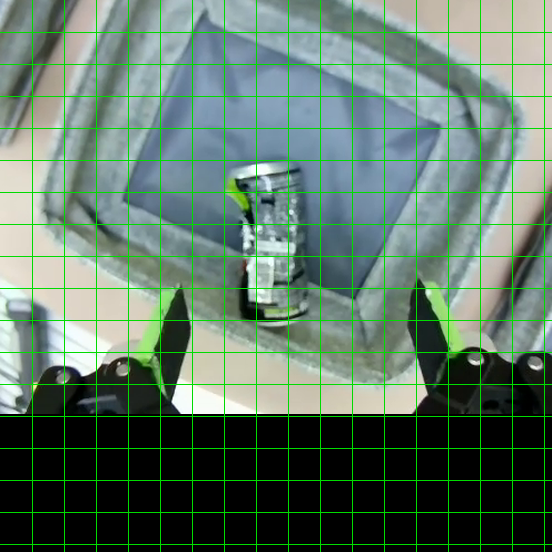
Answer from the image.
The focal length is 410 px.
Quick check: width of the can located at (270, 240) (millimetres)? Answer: roughly 43 mm
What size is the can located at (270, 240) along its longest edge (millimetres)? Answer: roughly 111 mm
